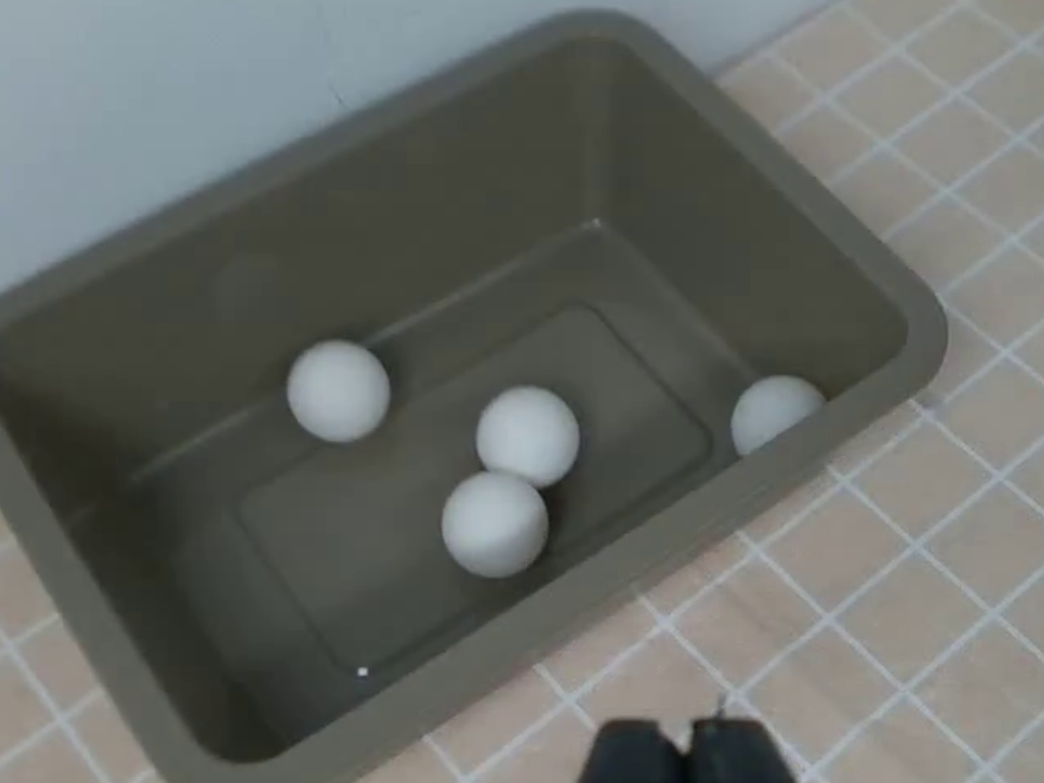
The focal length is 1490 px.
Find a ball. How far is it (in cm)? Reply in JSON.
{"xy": [339, 377], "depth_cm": 58.4}
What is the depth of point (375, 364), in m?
0.596
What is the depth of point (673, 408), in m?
0.619
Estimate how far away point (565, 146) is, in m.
0.636
